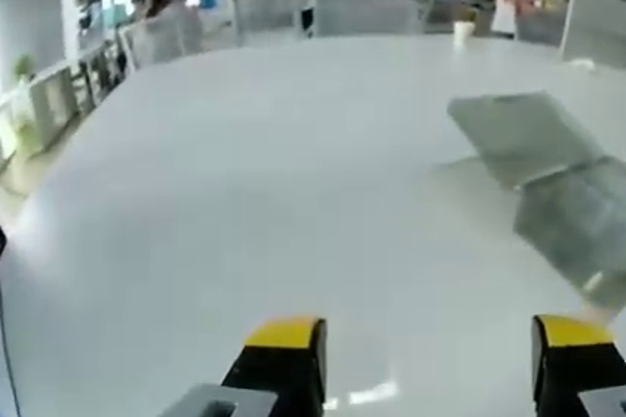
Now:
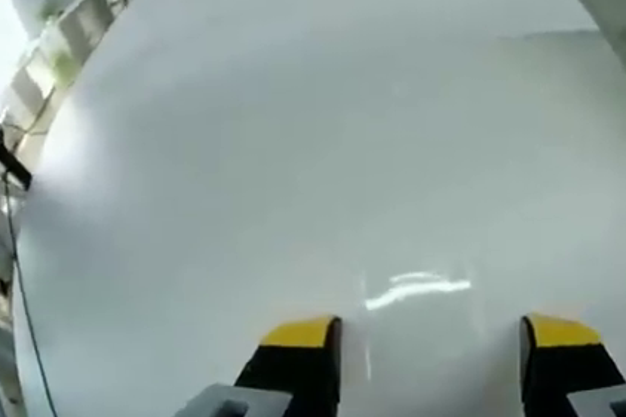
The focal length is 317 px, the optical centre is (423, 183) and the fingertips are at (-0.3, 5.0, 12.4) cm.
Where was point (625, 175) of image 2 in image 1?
[513, 269]
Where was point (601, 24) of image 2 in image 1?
[482, 152]
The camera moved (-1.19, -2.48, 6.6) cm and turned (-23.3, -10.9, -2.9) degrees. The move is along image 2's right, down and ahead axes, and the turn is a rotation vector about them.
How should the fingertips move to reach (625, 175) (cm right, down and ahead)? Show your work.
Match in image 1: (513, 269)
Lens distortion: too large to triangulate
Depth ≈ 16.4 cm
Right of the camera ≈ 12.3 cm
Down from the camera ≈ -0.4 cm
From the fingertips = (right, down, depth) - fingertips = (12.3, -0.4, 16.4) - (-0.3, 5.0, 12.4) = (12.6, -5.4, 4.0) cm
Between the fingers? no
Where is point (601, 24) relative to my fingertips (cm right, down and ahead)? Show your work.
Match in image 1: (482, 152)
Lens distortion: too large to triangulate
Depth ≈ 16.6 cm
Right of the camera ≈ 11.8 cm
Down from the camera ≈ -10.5 cm
From the fingertips = (right, down, depth) - fingertips = (11.8, -10.5, 16.6) - (-0.3, 5.0, 12.4) = (12.1, -15.5, 4.2) cm
Between the fingers? no
